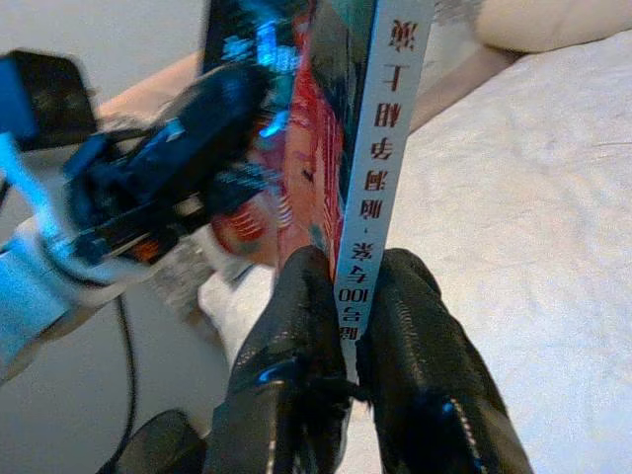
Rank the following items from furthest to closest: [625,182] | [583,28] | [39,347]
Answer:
[583,28] > [625,182] > [39,347]

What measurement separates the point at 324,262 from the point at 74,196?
0.14m

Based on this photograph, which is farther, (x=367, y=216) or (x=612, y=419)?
(x=612, y=419)

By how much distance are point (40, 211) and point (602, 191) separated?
0.58 meters

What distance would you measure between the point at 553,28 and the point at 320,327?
4.241 feet

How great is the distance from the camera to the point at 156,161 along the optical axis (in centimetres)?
15.7

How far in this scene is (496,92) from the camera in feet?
3.51

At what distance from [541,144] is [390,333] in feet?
2.47

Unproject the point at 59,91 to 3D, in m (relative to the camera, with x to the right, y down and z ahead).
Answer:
(-0.115, -0.065, 0.183)

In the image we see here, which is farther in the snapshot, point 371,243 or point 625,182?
point 625,182

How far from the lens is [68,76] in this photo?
190 mm

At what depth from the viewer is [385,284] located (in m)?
0.07

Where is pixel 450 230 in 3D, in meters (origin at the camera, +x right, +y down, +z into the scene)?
(0.212, -0.004, 0.612)

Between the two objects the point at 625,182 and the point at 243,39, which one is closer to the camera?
the point at 243,39

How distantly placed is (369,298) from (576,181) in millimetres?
595

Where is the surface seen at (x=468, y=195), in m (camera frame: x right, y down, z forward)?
(0.265, -0.065, 0.678)

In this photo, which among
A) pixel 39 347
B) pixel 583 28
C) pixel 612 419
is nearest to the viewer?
pixel 39 347

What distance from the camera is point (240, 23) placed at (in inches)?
6.20

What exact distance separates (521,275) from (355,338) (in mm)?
435

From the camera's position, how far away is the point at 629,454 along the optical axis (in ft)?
0.85

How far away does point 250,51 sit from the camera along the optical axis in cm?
15.6

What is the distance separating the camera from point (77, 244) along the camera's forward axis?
0.17 meters

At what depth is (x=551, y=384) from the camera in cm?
32.6
